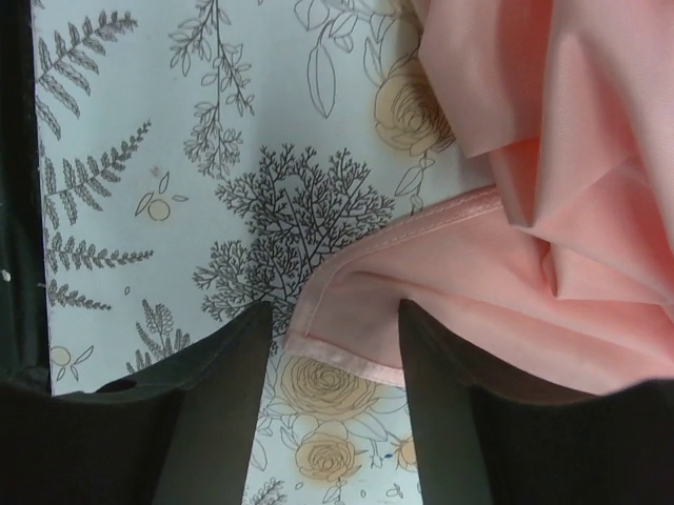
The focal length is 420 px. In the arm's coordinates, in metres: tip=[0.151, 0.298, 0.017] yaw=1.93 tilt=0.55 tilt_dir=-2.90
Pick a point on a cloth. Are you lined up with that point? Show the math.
Cloth: pixel (546, 268)
Where the gripper would land: (333, 308)
Gap right in the picture ≈ 0.072 m
Gap up in the picture ≈ 0.018 m
Picture right, in the arm's axes = (cos(yaw), sin(yaw)) = (cos(1.93), sin(1.93)) = (-0.352, 0.936)
Picture up, in the arm's axes = (-sin(yaw), cos(yaw)) = (-0.936, -0.352)
Move = gap right × picture right + gap up × picture up = 0.072 × (-0.352, 0.936) + 0.018 × (-0.936, -0.352) = (-0.042, 0.061) m
New position = tip + move = (0.151, 0.298) + (-0.042, 0.061) = (0.109, 0.359) m
Distance to move = √((-0.042)² + 0.061²) = 0.074 m
Lined up (within 0.02 m)? 0.074 ≥ 0.02, so no
